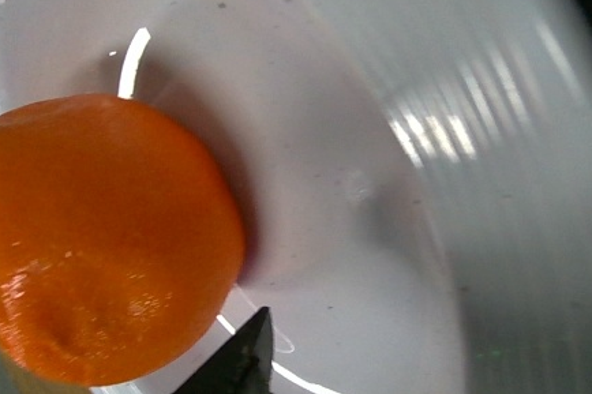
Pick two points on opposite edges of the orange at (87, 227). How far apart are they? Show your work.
Real span ≈ 7.1 cm
Opposite edges: (44, 102), (139, 376)
Span in pixels = √((139 - 44)² + (376 - 102)²) = 290 px
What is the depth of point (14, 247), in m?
0.113
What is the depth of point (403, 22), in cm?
6.6
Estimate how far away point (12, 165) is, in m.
0.117
